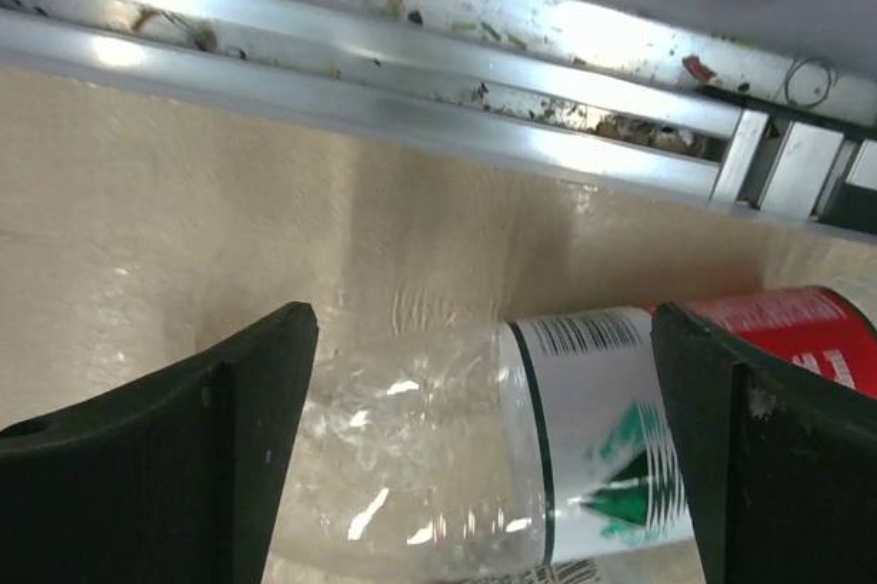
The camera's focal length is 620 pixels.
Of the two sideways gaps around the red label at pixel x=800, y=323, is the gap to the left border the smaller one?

no

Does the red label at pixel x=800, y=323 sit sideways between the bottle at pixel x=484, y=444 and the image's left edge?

no

